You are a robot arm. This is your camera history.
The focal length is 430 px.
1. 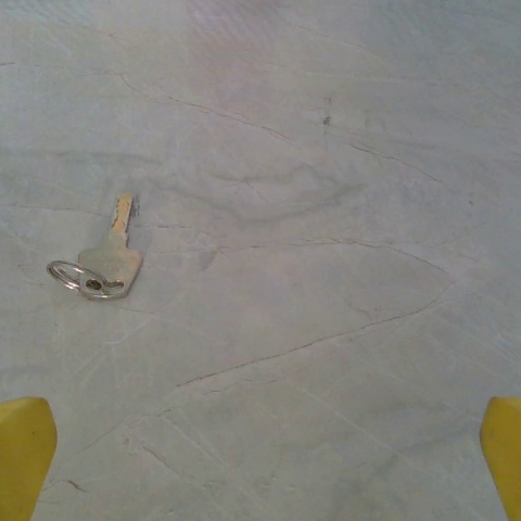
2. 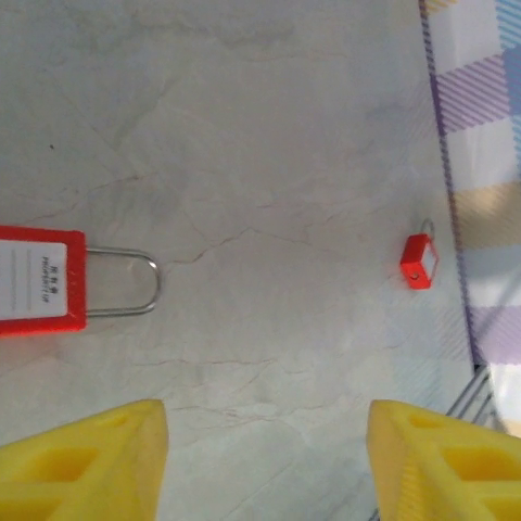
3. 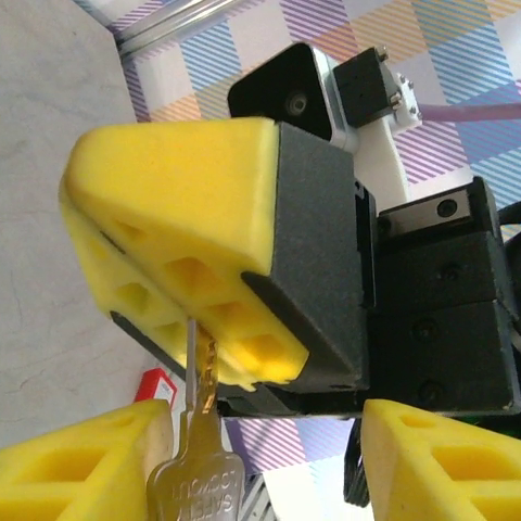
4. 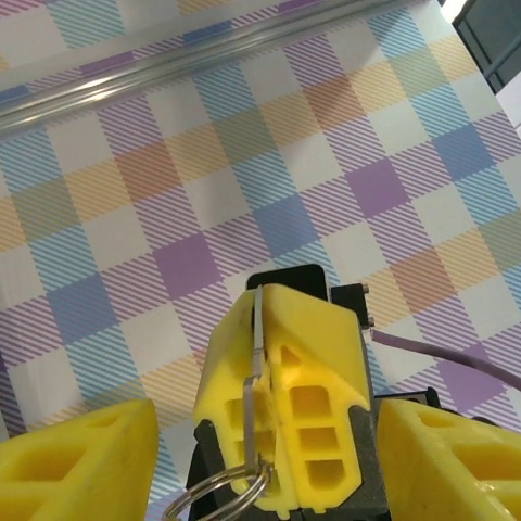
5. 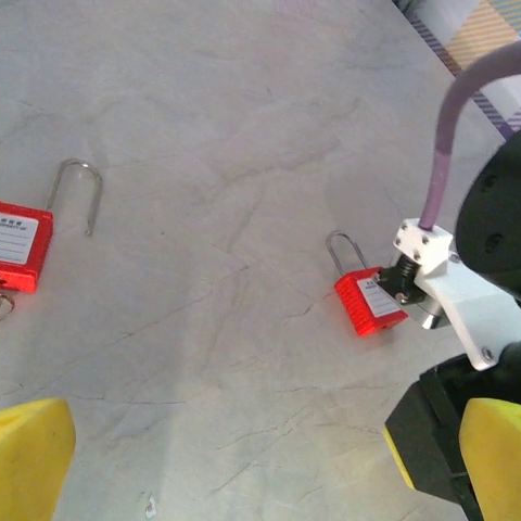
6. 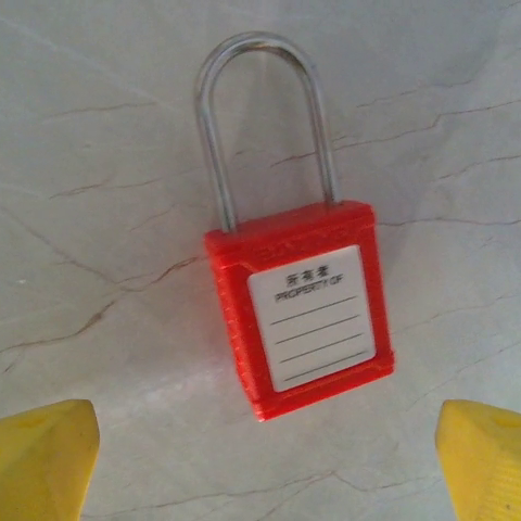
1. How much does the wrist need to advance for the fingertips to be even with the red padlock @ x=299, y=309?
Approximately 1.6 cm.
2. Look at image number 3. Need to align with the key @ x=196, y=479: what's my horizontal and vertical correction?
1.4 cm left and 0.2 cm down to line up with the key @ x=196, y=479.
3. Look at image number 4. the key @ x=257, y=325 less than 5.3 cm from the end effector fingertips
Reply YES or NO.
YES
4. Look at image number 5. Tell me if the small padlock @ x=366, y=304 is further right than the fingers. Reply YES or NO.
YES
